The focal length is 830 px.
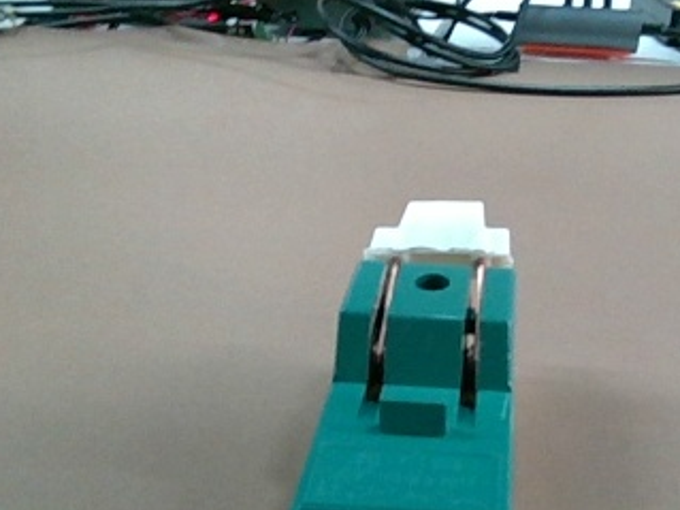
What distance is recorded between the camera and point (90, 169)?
1.363 feet

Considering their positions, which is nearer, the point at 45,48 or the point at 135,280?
the point at 135,280

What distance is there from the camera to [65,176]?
407mm

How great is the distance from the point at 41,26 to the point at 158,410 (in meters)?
0.529

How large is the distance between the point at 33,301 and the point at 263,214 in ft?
0.335

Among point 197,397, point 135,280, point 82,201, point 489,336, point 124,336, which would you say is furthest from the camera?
point 82,201

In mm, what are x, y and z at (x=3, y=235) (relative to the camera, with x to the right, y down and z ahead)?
(-132, -6, 351)

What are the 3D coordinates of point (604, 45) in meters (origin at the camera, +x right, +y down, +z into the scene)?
(0.201, -0.159, 0.623)

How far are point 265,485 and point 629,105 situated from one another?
1.245 ft

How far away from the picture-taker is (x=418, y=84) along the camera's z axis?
0.539 metres

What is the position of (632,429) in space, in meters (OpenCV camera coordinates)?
(0.082, 0.049, 0.221)

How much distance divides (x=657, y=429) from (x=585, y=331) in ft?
0.177

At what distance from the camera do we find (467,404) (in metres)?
0.190

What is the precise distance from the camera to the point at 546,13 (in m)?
0.635

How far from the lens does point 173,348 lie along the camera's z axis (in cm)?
27.0

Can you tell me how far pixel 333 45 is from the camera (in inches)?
25.07

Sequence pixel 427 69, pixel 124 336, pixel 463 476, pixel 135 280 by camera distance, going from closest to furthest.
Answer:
pixel 463 476 → pixel 124 336 → pixel 135 280 → pixel 427 69

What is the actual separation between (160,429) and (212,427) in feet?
0.045

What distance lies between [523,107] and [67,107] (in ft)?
0.863

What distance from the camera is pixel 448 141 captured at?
44.2 centimetres

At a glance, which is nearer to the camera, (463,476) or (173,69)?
(463,476)

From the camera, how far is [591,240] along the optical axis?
330 mm

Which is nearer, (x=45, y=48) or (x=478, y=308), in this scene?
(x=478, y=308)
